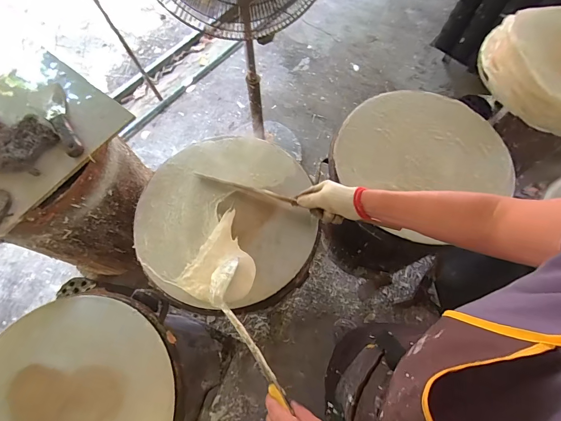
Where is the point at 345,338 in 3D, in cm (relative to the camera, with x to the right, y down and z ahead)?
(17.2, 33.9, 81.2)

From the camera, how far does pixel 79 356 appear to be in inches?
22.40

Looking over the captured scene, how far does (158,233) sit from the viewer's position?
64.8cm

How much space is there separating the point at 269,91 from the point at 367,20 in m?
0.903

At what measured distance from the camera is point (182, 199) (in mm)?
670

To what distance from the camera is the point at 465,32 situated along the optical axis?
1.693 metres

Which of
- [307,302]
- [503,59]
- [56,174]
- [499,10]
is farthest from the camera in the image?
[499,10]

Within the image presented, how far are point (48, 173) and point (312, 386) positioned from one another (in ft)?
3.877

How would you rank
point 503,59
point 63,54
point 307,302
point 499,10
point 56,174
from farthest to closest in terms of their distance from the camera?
point 63,54 > point 499,10 > point 307,302 > point 503,59 > point 56,174

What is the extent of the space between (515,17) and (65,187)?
3.725ft

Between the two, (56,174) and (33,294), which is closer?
(56,174)

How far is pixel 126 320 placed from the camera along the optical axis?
59.5cm

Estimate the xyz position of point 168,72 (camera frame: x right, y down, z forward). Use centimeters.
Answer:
(-70.0, -86.3, 192.4)

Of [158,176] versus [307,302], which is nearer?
[158,176]

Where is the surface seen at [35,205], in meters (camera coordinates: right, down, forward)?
(-0.479, -0.011, 0.600)

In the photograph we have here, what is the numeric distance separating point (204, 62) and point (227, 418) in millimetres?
1947

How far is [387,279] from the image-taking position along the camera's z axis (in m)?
1.085

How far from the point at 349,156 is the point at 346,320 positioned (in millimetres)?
856

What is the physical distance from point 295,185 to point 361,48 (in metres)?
1.703

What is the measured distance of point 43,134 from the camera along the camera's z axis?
61.7 centimetres

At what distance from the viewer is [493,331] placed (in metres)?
0.258

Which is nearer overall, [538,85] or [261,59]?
[538,85]

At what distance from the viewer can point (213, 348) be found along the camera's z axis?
100.8 centimetres
